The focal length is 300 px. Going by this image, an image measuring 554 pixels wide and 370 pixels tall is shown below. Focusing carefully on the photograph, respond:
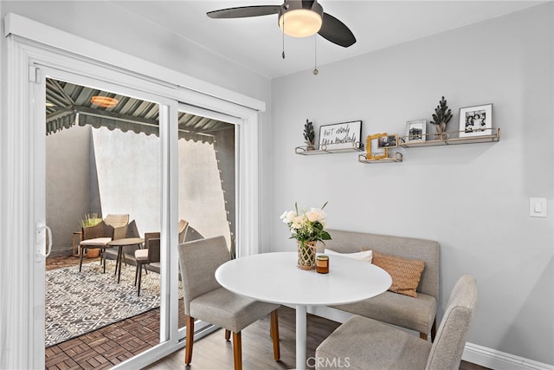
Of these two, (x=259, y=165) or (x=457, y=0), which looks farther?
(x=259, y=165)

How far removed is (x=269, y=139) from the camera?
348 centimetres

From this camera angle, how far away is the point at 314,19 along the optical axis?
146 cm

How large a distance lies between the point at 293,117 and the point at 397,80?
1123 millimetres

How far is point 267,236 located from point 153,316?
55.7 inches

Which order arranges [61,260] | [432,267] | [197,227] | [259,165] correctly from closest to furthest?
[61,260] → [432,267] → [197,227] → [259,165]

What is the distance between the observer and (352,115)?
2.91m

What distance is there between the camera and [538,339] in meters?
2.05

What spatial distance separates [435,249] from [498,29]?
1720 millimetres

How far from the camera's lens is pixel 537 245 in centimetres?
207

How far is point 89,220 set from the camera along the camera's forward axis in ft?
6.73

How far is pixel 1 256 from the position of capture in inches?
62.1

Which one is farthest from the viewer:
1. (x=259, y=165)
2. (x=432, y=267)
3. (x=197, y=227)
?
(x=259, y=165)

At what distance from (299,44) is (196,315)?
2.39 m

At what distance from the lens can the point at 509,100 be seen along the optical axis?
2156 millimetres

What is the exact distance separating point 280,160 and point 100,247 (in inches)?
77.6

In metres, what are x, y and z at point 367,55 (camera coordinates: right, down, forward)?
(0.85, -1.22, 2.82)

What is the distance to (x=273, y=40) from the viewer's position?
8.43ft

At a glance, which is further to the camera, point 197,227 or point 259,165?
point 259,165

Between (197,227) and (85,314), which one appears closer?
(85,314)

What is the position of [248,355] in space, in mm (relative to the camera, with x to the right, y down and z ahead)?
(-221, 1337, 2340)

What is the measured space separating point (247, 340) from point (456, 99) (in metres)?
2.63

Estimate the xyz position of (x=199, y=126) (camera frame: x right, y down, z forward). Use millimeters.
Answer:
(-736, -551, 2836)
